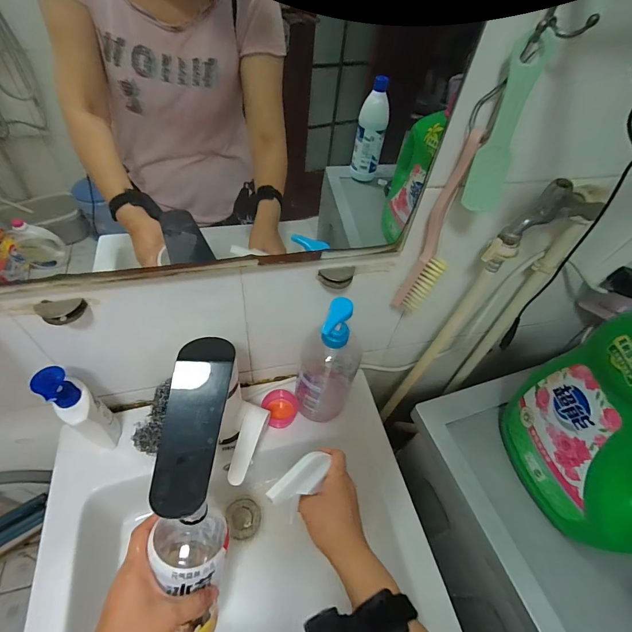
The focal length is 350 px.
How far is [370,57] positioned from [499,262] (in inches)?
59.42

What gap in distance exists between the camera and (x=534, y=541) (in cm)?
42.9

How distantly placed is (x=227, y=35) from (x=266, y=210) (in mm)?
305

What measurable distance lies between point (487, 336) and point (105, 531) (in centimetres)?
69.3

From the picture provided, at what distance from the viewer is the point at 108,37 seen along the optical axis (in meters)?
0.585

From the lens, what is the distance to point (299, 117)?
5.112ft

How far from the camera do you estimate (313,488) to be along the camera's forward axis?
0.404 meters

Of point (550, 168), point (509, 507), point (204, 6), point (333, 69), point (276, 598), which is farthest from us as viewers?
point (333, 69)

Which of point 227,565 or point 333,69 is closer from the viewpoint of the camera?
point 227,565

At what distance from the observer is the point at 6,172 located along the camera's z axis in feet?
5.702

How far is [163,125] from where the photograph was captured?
0.698 meters

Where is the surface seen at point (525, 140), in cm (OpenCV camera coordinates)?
(22.1, -18.5, 37.0)

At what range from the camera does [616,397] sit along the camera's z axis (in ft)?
1.142

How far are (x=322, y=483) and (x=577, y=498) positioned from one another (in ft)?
0.960

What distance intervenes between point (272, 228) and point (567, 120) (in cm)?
46.5

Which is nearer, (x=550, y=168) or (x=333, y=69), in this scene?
(x=550, y=168)

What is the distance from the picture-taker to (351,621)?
0.322 m

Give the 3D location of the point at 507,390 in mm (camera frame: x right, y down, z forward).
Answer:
(304, 119, 557)

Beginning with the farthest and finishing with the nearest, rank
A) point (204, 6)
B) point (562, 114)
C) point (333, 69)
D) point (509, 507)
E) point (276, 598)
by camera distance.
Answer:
point (333, 69) → point (204, 6) → point (276, 598) → point (509, 507) → point (562, 114)

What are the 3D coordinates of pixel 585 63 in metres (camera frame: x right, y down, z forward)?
(0.242, -0.226, 0.314)

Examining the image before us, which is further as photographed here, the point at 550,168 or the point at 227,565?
the point at 227,565

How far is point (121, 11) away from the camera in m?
0.567

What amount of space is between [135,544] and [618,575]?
558mm
